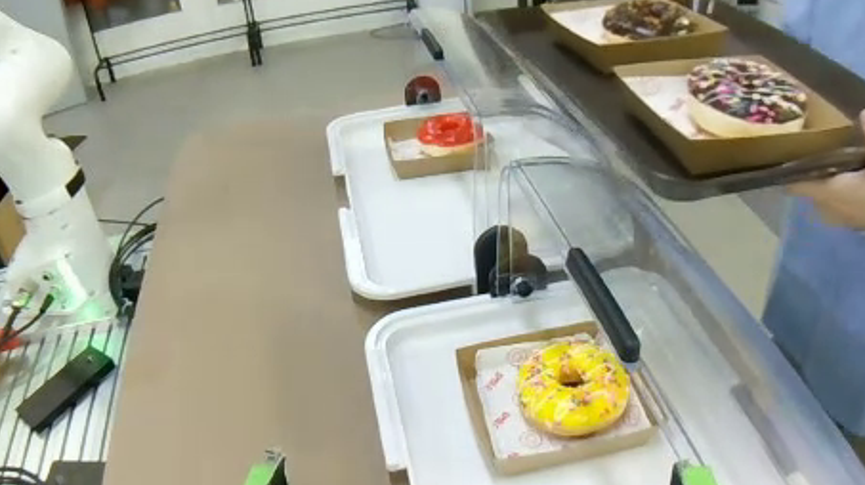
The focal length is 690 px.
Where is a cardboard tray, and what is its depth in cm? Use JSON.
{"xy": [596, 445], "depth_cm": 52.7}
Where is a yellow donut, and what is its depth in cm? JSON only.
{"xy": [571, 386], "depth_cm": 56.3}
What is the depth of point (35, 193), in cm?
85.6
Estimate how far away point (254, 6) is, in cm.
382.0
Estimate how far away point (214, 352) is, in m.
0.668
